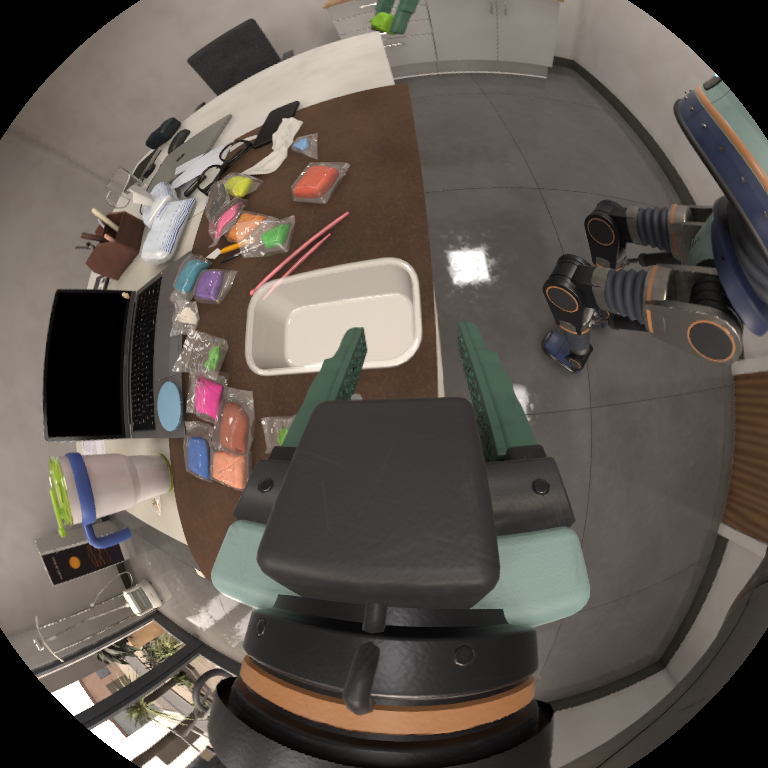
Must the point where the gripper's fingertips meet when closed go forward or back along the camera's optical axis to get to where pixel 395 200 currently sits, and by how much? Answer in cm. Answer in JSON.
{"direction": "forward", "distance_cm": 10.6}

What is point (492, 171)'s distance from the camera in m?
0.97

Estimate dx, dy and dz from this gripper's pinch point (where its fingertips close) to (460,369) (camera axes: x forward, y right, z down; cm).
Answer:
(80.7, 26.2, -2.4)

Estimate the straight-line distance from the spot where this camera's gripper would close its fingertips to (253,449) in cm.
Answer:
23.9

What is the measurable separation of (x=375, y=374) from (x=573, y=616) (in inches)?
60.84

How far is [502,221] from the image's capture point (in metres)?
0.96

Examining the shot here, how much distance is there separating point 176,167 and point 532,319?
1.27m

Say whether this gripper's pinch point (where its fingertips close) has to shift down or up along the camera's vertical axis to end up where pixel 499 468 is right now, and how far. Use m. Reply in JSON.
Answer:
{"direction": "down", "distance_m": 0.049}

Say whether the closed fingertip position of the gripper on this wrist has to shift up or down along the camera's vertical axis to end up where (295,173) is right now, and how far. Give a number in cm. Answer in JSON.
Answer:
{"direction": "up", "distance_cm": 28.6}

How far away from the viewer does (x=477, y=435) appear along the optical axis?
42 mm

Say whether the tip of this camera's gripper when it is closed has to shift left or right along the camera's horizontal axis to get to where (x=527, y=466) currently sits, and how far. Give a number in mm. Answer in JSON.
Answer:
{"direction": "right", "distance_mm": 18}

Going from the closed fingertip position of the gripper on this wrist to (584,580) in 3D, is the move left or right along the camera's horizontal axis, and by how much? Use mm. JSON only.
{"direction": "right", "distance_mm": 21}

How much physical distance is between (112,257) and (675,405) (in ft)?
6.65

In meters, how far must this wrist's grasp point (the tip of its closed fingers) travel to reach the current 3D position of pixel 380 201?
0.22

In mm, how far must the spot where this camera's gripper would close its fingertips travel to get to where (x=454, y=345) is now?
859

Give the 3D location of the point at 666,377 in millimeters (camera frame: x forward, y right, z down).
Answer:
(744, 1240, -29)

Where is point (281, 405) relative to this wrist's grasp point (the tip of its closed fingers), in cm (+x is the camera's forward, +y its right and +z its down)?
(12.1, -13.0, 5.3)

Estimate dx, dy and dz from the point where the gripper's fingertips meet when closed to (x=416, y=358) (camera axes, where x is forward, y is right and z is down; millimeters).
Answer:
(90, 14, 5)

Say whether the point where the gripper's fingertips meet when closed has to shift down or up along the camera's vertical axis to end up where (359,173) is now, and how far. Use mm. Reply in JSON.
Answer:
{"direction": "up", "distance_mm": 247}

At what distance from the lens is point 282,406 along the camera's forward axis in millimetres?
286
